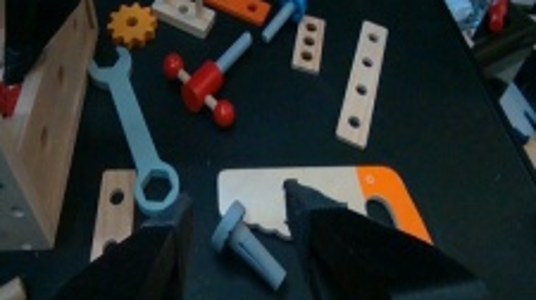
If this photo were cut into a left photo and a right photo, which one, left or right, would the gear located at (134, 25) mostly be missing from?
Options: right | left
right
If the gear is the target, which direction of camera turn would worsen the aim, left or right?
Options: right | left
right
